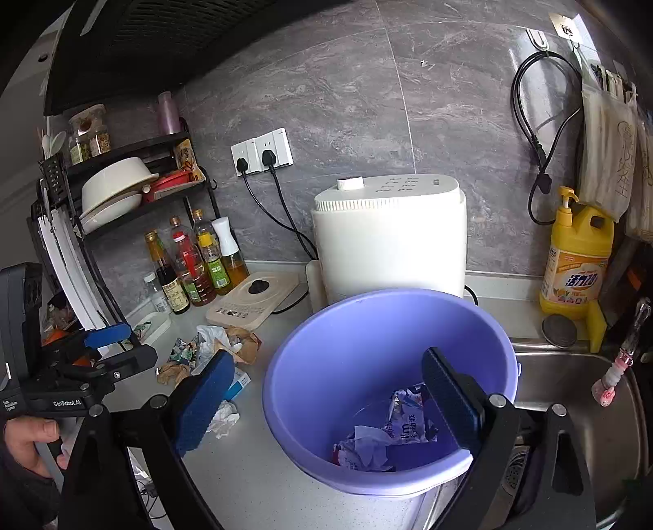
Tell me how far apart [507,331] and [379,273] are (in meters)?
0.294

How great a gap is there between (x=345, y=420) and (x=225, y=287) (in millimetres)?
541

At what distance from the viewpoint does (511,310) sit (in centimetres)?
39.7

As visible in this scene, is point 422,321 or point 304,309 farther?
point 304,309

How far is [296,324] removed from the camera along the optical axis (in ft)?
1.692

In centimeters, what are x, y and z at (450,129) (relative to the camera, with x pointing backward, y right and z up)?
(-34.5, 22.0, 26.4)

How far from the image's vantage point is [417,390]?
0.257 m

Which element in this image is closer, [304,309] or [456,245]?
[456,245]

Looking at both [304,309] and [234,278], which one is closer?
[304,309]

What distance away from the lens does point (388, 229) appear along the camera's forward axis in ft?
0.836

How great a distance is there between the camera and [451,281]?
0.272 metres

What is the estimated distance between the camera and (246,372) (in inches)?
16.32

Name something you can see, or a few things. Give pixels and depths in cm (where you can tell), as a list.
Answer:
- purple bucket (367, 318): 26.4 cm
- yellow detergent bottle (580, 265)
- sink (580, 391)

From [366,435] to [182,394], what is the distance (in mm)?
214

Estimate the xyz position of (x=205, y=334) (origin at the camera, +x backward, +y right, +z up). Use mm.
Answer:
(-449, -239, -110)

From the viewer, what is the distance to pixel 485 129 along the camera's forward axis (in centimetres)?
31.3

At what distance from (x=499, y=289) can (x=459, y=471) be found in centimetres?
45.2

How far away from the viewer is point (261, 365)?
424 millimetres
